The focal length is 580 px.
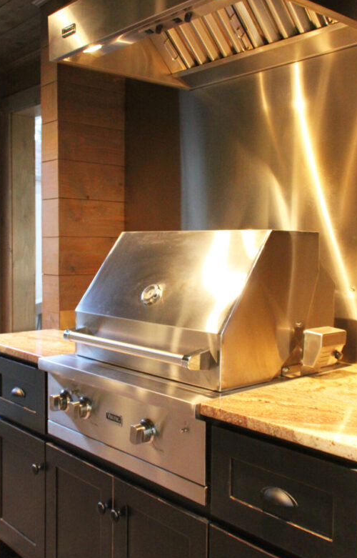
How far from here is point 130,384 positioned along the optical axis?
164 cm

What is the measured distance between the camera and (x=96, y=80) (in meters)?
2.72

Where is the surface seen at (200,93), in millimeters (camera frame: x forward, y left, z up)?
(2369, -92, 762)

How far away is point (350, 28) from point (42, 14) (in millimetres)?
1585

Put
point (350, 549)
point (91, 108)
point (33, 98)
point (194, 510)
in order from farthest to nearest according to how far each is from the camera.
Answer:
point (33, 98), point (91, 108), point (194, 510), point (350, 549)

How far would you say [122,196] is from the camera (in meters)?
2.85

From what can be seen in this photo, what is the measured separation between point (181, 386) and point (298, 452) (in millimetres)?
447

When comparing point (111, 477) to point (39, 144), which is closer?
point (111, 477)

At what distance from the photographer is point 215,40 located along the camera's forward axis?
203cm

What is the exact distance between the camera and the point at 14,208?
11.9 ft

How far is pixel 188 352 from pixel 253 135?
0.97 m

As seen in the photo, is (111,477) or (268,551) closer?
(268,551)

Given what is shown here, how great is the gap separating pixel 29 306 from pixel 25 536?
1746 mm

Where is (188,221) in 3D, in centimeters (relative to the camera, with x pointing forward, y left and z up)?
(246, -4, 24)

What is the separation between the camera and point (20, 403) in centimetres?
218

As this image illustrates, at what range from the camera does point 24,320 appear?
3677mm

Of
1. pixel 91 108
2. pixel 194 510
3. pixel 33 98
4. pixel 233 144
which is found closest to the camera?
pixel 194 510

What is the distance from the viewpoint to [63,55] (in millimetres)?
1936

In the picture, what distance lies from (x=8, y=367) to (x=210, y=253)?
97 centimetres

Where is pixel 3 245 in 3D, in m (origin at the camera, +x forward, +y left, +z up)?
(3.67, 1.12, 0.21)

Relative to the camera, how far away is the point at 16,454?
222 centimetres

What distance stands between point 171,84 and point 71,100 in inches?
21.7
